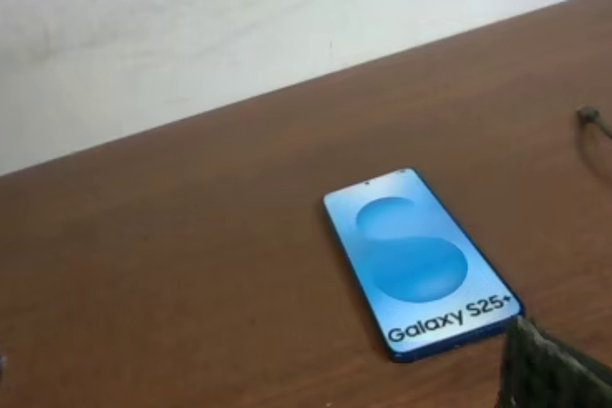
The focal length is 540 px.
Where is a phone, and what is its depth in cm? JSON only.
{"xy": [442, 299], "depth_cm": 30.0}
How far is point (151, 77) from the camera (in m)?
0.610
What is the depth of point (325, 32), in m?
0.609
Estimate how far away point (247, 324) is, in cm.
33.5
